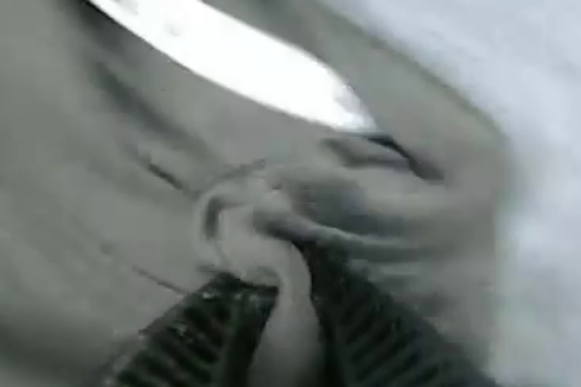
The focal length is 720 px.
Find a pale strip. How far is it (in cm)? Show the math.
Position in the image: (201, 31)
Opposite edges: (179, 64), (216, 8)
Span in the image = sqrt((216 - 179)^2 + (64 - 8)^2) = 67 px
Real span: about 1.1 cm
Distance from the camera = focal length * real span / span in the image = 720 * 1.1 / 67 = 11.8 cm
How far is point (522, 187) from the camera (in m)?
0.135
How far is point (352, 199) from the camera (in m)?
0.124
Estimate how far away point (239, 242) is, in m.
0.125
